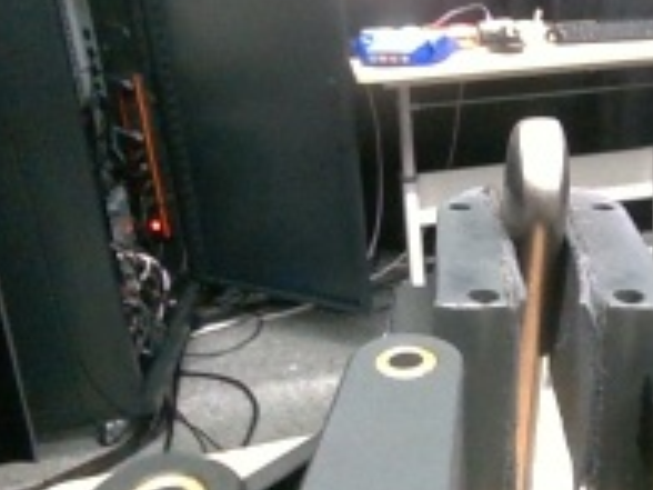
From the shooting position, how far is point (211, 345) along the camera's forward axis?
1.99 m

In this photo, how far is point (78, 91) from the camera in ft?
4.49

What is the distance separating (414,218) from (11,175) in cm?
91.6

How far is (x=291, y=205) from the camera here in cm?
180.1

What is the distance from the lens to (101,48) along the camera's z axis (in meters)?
1.81

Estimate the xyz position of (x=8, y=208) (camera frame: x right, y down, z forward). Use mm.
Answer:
(-563, -69, 1417)

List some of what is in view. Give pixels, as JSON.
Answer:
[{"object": "slim wooden-handled utensil", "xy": [531, 291]}]

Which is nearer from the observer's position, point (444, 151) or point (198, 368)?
point (198, 368)

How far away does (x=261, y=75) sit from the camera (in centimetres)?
169.2

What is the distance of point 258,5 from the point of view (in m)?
1.62

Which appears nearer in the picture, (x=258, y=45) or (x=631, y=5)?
(x=258, y=45)

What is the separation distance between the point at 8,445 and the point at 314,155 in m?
0.82

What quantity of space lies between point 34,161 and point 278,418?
72.0 cm

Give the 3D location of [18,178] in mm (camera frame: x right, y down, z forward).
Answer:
(-541, -123, 1402)

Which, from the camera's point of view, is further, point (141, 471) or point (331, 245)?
point (331, 245)

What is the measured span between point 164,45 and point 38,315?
73.3 cm

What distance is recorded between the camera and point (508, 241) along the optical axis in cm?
9.1

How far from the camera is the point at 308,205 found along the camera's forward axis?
1.76m
